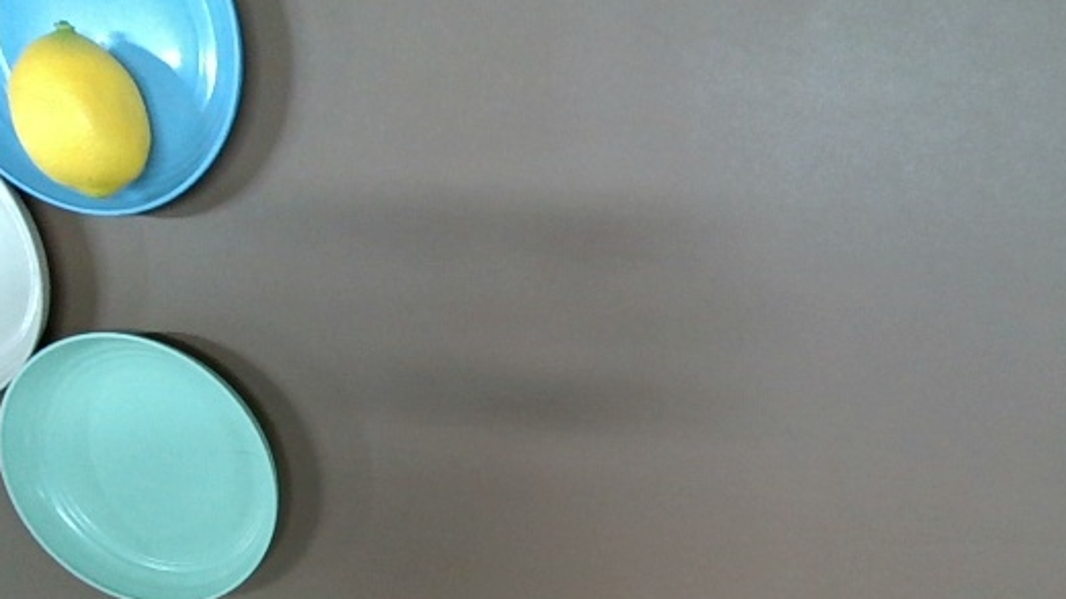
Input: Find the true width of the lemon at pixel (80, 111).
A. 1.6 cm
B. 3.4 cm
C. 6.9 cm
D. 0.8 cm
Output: C. 6.9 cm
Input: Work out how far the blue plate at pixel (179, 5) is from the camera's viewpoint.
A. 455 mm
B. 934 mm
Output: A. 455 mm
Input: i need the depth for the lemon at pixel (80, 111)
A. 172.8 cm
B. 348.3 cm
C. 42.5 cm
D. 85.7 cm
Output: C. 42.5 cm
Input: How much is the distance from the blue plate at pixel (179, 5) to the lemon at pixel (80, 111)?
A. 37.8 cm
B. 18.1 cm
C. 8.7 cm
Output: C. 8.7 cm
